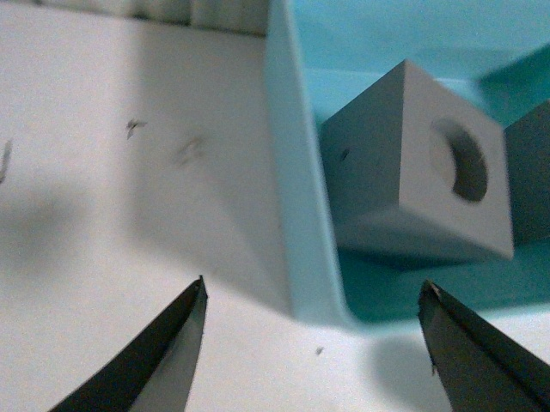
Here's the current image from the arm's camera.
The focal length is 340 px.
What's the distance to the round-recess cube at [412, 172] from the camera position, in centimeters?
18

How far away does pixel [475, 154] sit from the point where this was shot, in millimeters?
205

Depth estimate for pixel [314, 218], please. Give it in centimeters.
16

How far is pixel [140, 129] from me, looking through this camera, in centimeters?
26

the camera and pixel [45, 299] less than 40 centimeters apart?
Yes

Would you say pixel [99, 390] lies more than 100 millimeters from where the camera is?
No

